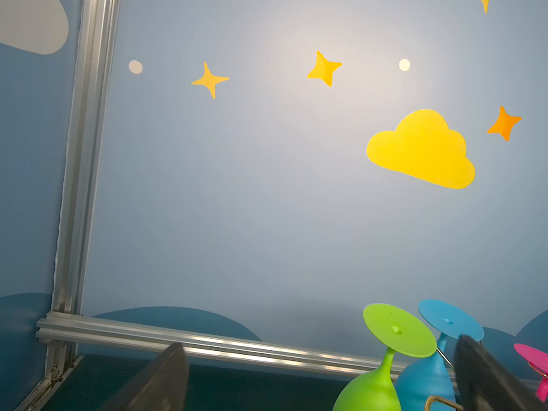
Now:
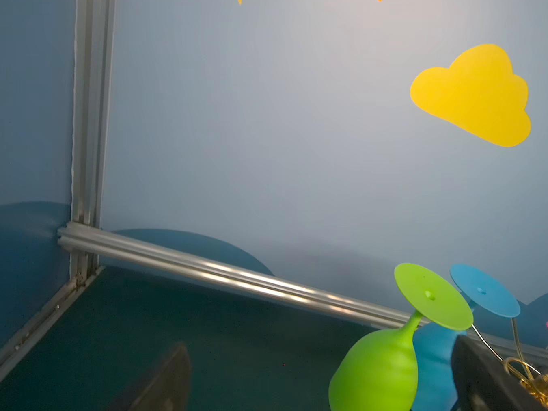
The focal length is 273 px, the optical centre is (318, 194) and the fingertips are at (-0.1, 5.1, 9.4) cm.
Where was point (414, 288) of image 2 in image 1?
[382, 325]
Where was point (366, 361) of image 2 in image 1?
[351, 407]
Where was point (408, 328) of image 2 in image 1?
[384, 365]
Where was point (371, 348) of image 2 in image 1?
[354, 393]
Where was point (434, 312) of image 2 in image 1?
[403, 345]
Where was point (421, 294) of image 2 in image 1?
[389, 330]
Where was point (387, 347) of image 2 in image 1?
[368, 388]
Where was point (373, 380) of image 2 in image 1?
out of view
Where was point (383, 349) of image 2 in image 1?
[365, 391]
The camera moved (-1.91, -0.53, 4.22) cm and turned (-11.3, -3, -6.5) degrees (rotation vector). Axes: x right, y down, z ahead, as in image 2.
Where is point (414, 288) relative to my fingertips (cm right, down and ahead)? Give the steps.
In image 1: (382, 325)
Lens distortion: small
Without the rotation = (382, 325) rotated by (11.3, 3, 6.5) degrees = (381, 272)
Parallax in x = 381 - 414 = -33 px
Pixels from centre = 381 - 318 = 63 px
Depth = (focal length * move right - pixels from centre * move ahead) / parallax = (273 * (-1.91) - 63 * 4.22) / (-33) = (-521.43 - 265.86) / (-33) = -787.29 / (-33) = 23.9 cm
Right of the camera ≈ 8.4 cm
Down from the camera ≈ 7.6 cm
From the fingertips = (right, down, depth) - fingertips = (8.4, 7.6, 23.9) - (-0.1, 5.1, 9.4) = (8.5, 2.5, 14.5) cm
Would the fingertips close on that exact spot? no
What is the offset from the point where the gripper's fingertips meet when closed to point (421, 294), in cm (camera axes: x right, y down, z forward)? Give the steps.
In image 1: (389, 330)
Lens distortion: small
Without the rotation = (389, 330) rotated by (11.3, 3, 6.5) degrees = (386, 277)
Parallax in x = 386 - 421 = -35 px
Pixels from centre = 386 - 318 = 68 px
Depth = (focal length * move right - pixels from centre * move ahead) / parallax = (273 * (-1.91) - 68 * 4.22) / (-35) = (-521.43 - 286.96) / (-35) = -808.39 / (-35) = 23.1 cm
Right of the camera ≈ 8.7 cm
Down from the camera ≈ 7.8 cm
From the fingertips = (right, down, depth) - fingertips = (8.7, 7.8, 23.1) - (-0.1, 5.1, 9.4) = (8.8, 2.7, 13.7) cm
Would the fingertips close on that exact spot? no
